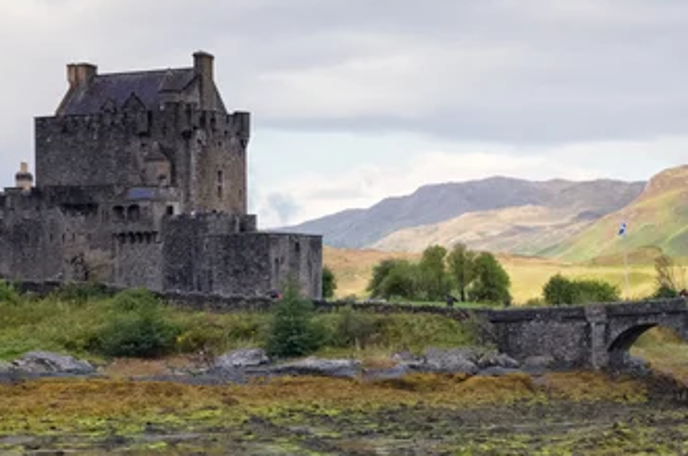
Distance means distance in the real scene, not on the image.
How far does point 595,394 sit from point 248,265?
20.1m

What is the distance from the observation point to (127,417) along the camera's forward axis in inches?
2000

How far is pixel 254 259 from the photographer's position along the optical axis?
75.0m

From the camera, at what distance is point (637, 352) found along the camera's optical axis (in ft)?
256

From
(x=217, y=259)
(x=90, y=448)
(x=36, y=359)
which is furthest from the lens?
(x=217, y=259)

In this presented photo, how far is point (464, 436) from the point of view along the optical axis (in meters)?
44.2

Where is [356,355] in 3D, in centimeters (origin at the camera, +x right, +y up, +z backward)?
(49, -495, -6444)

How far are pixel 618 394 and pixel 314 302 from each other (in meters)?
16.4

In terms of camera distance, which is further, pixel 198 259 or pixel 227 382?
pixel 198 259

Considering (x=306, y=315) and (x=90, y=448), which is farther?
(x=306, y=315)

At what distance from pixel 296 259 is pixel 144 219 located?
7577 mm

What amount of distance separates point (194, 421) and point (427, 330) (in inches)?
780

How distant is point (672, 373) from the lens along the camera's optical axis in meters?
67.8

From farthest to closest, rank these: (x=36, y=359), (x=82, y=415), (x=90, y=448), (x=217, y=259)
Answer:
(x=217, y=259), (x=36, y=359), (x=82, y=415), (x=90, y=448)

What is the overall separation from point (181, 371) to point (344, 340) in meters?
7.36

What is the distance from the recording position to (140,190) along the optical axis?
78.7 metres

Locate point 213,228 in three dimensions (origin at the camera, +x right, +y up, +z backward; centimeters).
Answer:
(-603, 0, -7595)

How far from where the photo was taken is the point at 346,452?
39.8 meters

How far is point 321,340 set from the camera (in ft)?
214

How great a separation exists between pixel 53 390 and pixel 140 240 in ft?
74.1

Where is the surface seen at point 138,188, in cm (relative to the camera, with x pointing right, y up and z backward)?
(-986, 190, -7892)

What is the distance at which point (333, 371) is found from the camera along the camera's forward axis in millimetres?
61089

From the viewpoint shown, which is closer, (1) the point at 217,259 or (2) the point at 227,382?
(2) the point at 227,382
